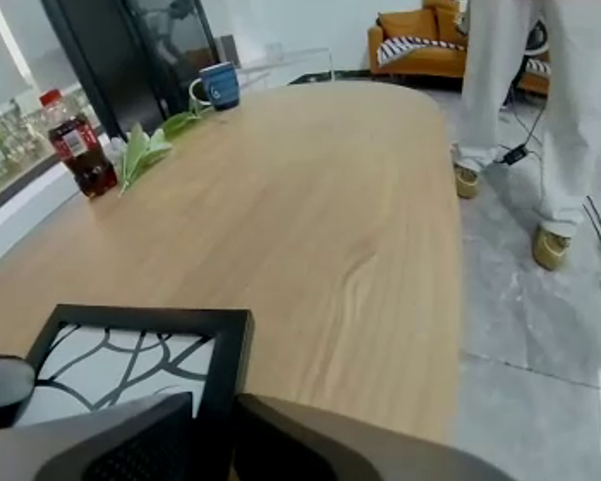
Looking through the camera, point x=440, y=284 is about 14.7cm away.
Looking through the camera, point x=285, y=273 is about 15.8cm away.
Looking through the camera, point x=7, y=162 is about 59.8cm away.
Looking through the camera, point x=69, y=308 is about 12.7cm away.
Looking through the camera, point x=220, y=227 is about 19.8cm away.
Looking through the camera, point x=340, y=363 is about 11.5cm away.
